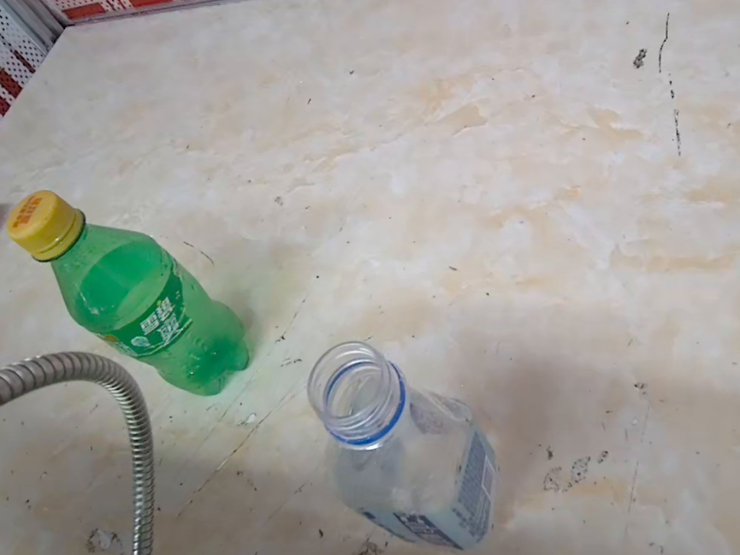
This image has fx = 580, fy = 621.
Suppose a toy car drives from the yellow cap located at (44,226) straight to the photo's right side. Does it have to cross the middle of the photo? yes
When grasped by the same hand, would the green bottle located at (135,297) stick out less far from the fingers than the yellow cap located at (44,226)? no
